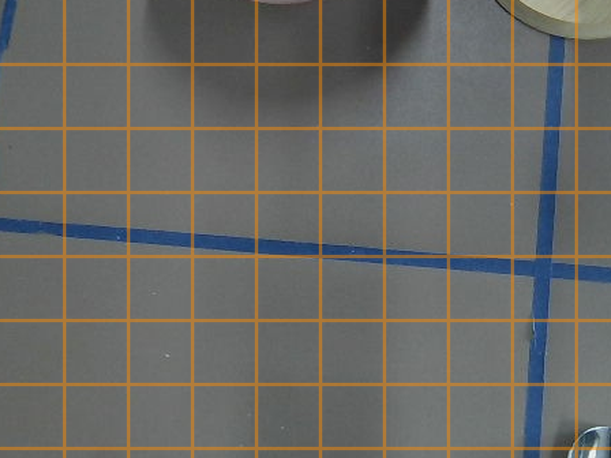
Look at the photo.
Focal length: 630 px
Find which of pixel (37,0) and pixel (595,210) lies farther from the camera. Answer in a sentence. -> Of pixel (37,0) and pixel (595,210), the one with the larger depth is pixel (37,0).
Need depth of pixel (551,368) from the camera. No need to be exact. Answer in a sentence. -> Along the camera's viewing axis, pixel (551,368) is 385 mm out.
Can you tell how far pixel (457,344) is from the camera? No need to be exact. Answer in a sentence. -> The photo places pixel (457,344) at a depth of 397 mm.
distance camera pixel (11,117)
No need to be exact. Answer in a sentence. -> Pixel (11,117) lies at roughly 474 mm from the camera.
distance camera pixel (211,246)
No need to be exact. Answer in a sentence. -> Along the camera's viewing axis, pixel (211,246) is 433 mm out.
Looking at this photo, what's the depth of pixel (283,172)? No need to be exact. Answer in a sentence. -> Seen from the camera, pixel (283,172) lies at a depth of 434 mm.
